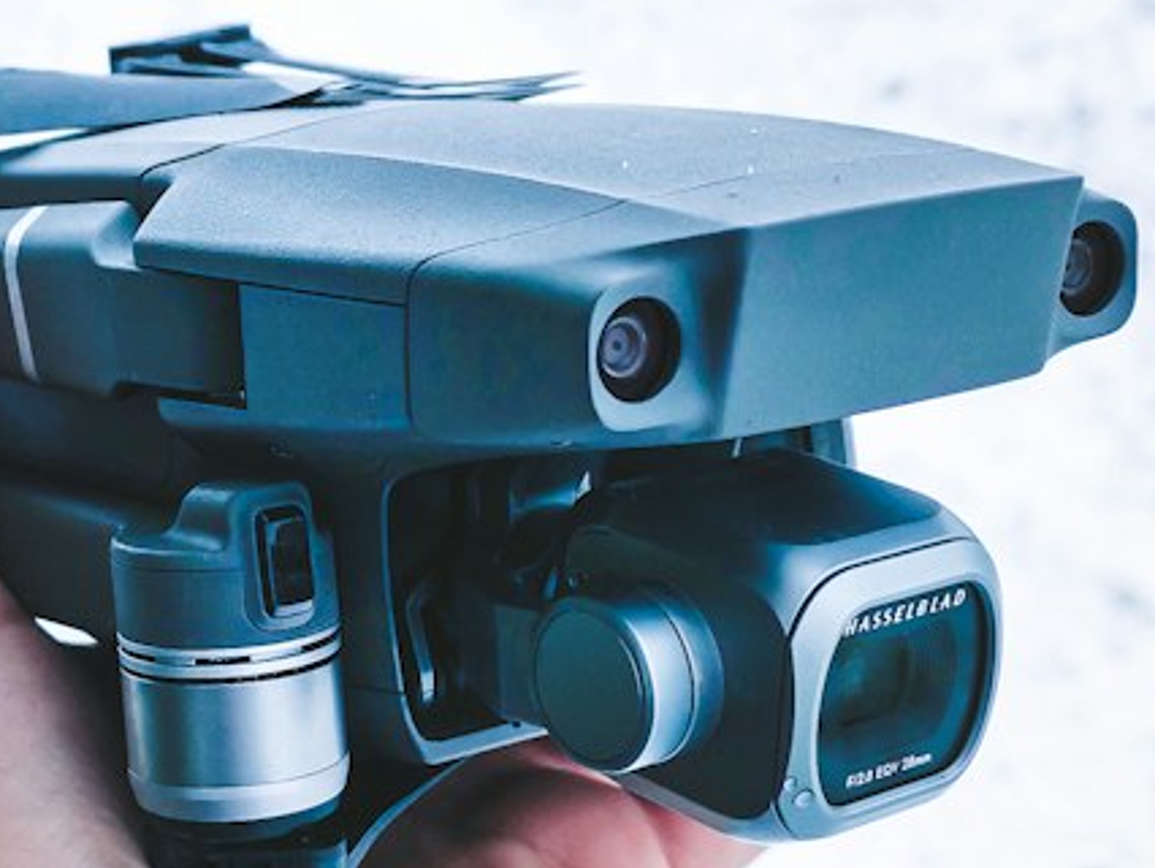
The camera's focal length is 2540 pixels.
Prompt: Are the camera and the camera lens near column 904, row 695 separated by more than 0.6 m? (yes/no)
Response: no

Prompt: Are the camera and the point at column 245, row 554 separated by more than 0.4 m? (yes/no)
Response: no

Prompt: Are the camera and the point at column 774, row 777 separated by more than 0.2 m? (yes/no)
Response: yes

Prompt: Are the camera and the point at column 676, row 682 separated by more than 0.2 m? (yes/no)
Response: yes

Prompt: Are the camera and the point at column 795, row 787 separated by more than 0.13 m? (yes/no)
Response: yes

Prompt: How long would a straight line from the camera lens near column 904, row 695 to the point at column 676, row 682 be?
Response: Roughly 3 cm.

